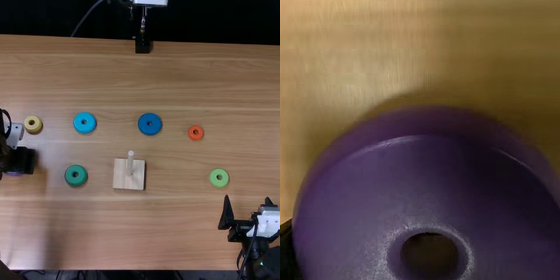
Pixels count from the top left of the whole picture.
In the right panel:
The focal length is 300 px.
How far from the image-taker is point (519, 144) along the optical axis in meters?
0.072

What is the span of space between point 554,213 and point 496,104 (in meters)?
0.032

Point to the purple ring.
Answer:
(359,254)

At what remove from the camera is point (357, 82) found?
3.22 inches

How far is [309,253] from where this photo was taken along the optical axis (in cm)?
7.9

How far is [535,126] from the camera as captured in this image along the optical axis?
0.084m

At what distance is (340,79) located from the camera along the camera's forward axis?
8.2 cm

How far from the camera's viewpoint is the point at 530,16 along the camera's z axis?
0.242 feet

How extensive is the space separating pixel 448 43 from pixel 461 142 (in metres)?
0.028

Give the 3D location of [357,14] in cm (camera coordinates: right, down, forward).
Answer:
(-1.6, -3.3, 7.5)

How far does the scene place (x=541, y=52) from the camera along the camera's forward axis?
0.077 metres

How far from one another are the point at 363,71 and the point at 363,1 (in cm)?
1.8

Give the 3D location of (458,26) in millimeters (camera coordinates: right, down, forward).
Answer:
(10, -30, 75)

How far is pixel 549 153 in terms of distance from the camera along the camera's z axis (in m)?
0.087

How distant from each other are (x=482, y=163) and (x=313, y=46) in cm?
5.4
